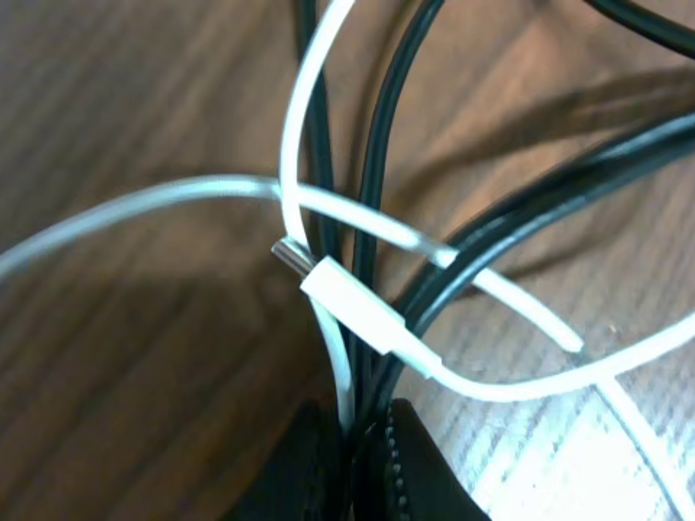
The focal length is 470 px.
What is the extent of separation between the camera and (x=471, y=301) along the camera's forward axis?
107 mm

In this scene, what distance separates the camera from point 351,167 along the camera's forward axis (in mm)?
111

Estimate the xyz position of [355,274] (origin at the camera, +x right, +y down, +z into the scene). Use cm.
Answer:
(0.2, 0.3, 10.4)

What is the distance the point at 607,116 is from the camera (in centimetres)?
11.3

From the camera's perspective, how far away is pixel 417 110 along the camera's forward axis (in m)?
0.11

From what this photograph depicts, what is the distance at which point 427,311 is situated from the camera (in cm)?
9.1

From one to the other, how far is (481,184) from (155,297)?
3.14 inches

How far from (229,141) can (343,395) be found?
2.52 inches

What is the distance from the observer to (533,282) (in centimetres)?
10.8

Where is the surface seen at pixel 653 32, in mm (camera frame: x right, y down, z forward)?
(72, -54, 108)

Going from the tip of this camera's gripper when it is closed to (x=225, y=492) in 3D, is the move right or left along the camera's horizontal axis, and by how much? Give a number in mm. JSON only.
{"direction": "left", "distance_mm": 28}

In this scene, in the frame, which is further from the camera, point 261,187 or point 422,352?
point 261,187

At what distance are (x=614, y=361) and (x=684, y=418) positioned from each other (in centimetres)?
2.3

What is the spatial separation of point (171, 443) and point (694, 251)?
5.05 inches

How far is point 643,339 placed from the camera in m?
0.11

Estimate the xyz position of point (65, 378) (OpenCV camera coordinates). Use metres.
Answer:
(-0.062, 0.026, 0.105)

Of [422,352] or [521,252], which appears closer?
[422,352]

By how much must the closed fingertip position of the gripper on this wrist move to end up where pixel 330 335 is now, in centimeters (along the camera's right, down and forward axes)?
(-0.4, -1.9, 0.1)

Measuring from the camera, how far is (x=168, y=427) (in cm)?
10.4

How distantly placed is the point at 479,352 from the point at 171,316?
7.0 cm

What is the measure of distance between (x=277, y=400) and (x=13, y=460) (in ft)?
0.19

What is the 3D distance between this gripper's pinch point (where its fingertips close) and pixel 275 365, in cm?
2.2

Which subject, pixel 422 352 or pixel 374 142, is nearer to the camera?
pixel 422 352

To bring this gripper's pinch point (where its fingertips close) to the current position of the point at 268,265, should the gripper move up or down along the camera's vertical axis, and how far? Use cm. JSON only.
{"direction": "up", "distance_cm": 3.3}

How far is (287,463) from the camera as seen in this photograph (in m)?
0.07
